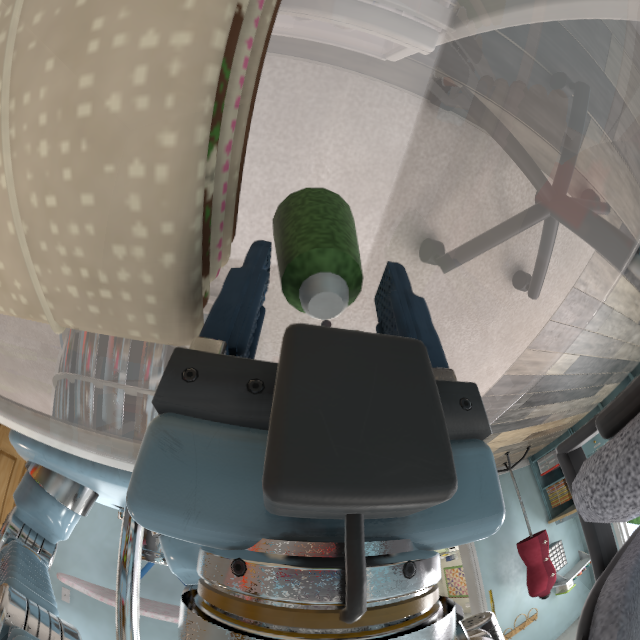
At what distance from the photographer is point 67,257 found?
89 millimetres

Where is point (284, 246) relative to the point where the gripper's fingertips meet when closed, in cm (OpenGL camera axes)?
(-2.4, 1.5, -0.1)

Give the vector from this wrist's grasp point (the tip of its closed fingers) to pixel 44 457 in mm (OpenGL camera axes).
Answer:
(-438, -244, -93)

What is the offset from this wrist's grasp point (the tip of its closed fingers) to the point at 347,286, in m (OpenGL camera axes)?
(0.011, -0.010, 0.009)

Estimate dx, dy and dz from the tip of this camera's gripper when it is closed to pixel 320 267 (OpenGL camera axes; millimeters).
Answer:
(-3, -1, 16)

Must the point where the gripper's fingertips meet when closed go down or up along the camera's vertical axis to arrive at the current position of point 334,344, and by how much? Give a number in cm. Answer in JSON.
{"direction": "down", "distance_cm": 3.2}

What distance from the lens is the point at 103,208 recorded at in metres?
0.079

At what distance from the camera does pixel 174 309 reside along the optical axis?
0.116 metres

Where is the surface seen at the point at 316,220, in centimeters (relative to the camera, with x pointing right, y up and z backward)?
(-0.2, 5.9, -15.8)

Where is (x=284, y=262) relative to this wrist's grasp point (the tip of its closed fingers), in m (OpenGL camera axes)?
(-0.023, 0.004, 0.006)

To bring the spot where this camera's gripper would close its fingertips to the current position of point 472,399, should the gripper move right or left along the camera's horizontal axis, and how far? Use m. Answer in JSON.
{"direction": "right", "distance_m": 0.044}

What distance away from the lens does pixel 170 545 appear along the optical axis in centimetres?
29.0

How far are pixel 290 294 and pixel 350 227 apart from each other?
61mm

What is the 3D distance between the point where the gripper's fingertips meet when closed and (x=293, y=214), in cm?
4.8

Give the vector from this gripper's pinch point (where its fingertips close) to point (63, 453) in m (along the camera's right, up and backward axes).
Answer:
(-0.388, -0.228, -0.105)

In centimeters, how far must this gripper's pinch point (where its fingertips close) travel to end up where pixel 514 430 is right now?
198.4

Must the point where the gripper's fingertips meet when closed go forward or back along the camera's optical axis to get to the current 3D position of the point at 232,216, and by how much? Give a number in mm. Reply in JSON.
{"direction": "forward", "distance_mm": 20}

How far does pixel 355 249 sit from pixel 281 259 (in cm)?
4.3

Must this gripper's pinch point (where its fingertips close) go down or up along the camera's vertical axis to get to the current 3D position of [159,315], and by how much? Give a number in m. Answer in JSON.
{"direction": "down", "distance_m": 0.025}

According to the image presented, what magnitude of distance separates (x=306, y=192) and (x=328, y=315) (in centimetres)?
9.9
